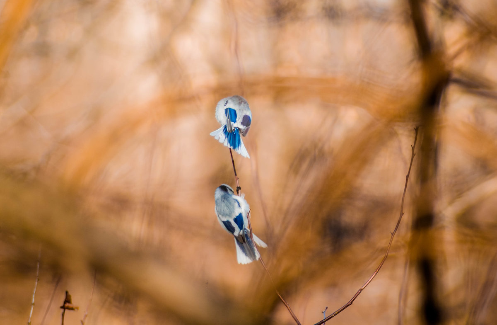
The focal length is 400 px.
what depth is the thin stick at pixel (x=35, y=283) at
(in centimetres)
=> It's about 66.5 centimetres away.
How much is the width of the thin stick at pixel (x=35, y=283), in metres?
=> That'd be about 0.004 metres.
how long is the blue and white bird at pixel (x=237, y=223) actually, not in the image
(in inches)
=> 4.6 inches.
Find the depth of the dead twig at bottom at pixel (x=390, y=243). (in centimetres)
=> I'd estimate 55.5 centimetres.
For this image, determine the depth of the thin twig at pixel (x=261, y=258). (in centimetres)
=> Roughly 58.5 centimetres.
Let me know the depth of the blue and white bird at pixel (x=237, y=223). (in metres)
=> 0.562 metres, roughly.
